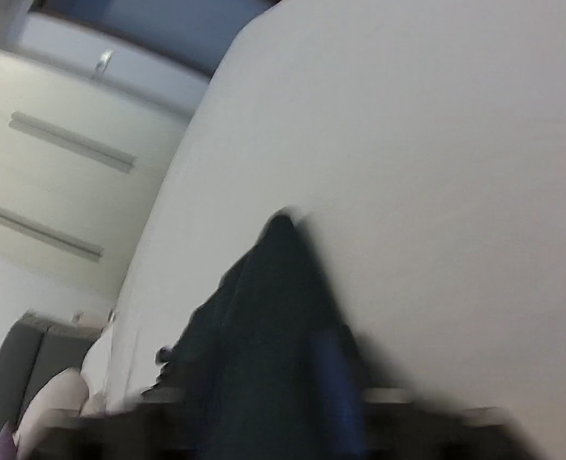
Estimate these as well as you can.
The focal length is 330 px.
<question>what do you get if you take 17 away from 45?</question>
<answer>it's 28</answer>
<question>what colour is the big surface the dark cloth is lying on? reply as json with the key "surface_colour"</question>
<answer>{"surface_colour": "white"}</answer>
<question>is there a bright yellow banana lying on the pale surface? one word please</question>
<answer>no</answer>
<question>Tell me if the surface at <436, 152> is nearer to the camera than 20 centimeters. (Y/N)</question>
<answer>Y</answer>
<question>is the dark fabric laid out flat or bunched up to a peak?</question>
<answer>bunched up to a peak</answer>
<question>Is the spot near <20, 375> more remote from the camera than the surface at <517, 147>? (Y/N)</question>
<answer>Y</answer>
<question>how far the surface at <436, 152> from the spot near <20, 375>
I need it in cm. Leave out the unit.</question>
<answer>215.3</answer>
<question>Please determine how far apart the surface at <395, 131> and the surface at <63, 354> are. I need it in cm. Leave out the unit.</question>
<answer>220.1</answer>
